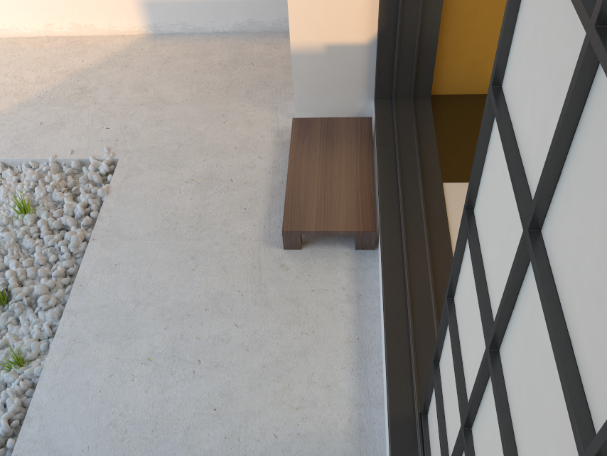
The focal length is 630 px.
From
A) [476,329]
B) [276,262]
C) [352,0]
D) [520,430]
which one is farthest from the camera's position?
[352,0]

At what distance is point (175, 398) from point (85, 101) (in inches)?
71.5

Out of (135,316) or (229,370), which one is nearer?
(229,370)

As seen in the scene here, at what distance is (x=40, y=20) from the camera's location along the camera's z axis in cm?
359

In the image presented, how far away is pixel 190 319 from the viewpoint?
7.21ft

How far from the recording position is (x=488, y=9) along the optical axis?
2.57m

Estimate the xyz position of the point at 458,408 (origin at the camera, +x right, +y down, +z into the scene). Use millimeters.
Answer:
(319, 370, 1265)

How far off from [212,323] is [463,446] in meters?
1.18

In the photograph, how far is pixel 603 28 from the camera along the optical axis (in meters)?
0.58

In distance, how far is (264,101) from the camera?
10.2 ft

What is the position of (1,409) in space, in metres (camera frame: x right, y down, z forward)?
(-0.99, 0.59, 2.00)

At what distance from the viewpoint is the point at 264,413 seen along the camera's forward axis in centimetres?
192

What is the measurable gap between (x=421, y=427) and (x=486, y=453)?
716 mm

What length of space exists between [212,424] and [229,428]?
0.05 meters

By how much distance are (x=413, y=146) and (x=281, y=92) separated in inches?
34.1

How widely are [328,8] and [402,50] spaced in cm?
35

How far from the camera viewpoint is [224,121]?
3014mm

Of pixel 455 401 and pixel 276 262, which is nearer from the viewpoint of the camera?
pixel 455 401

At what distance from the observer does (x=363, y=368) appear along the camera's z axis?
79.7 inches

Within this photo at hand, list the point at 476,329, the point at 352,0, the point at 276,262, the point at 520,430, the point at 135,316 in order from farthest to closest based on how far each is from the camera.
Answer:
the point at 352,0 → the point at 276,262 → the point at 135,316 → the point at 476,329 → the point at 520,430

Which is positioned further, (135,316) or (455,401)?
(135,316)

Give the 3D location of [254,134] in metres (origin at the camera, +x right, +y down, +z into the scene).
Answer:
(-0.22, -0.42, 2.93)

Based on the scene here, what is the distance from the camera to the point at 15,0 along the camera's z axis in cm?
352
